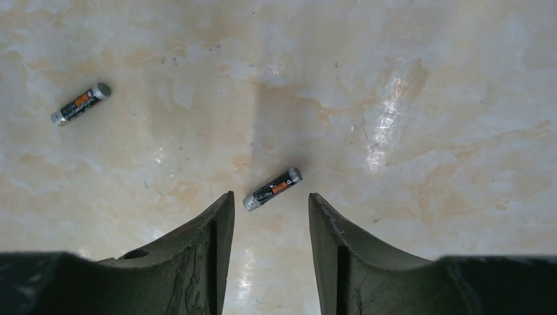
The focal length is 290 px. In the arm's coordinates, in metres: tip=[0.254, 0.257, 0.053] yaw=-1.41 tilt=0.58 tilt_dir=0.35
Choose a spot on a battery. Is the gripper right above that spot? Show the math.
Battery: pixel (272, 188)
Spot straight below the gripper: (278, 177)
Error right in the image ≈ -0.003 m
Error up in the image ≈ -0.008 m
Image right, in the arm's axes = (cos(yaw), sin(yaw)) = (cos(-1.41), sin(-1.41)) = (0.160, -0.987)
Image up, in the arm's axes = (-sin(yaw), cos(yaw)) = (0.987, 0.160)
Move = error right × image right + error up × image up = -0.003 × (0.160, -0.987) + (-0.008) × (0.987, 0.160) = (-0.008, 0.002) m
Goal = tip + move = (0.254, 0.257) + (-0.008, 0.002) = (0.246, 0.259) m
Length of the move = √((-0.008)² + 0.002²) = 0.008 m
Lined up (within 0.02 m)? 0.008 < 0.02, so yes
